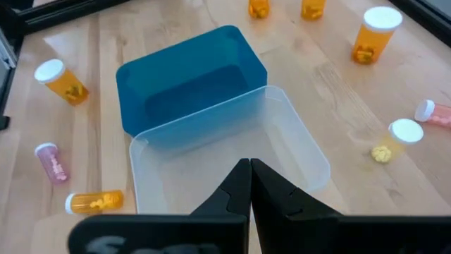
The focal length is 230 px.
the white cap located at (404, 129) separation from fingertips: 20 cm
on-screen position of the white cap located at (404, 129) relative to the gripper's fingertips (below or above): above
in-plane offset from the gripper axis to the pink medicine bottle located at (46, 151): 27 cm left, then 9 cm down
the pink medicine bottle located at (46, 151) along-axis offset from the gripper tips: 20 cm
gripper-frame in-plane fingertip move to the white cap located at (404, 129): 16 cm right, then 2 cm down
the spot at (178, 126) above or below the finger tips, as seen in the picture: above
